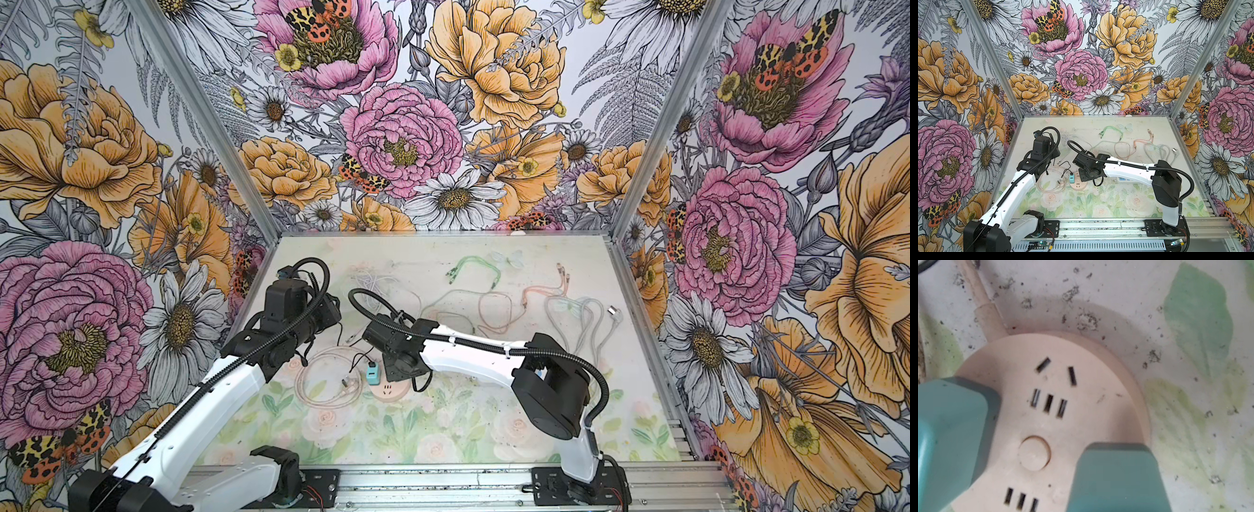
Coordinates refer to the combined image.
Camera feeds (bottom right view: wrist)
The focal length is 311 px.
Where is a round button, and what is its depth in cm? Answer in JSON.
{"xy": [1034, 453], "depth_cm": 13.8}
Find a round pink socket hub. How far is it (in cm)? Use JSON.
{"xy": [1061, 374], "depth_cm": 13.4}
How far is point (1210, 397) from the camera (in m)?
0.155
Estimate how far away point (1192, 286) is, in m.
0.151
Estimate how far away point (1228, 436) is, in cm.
15.5
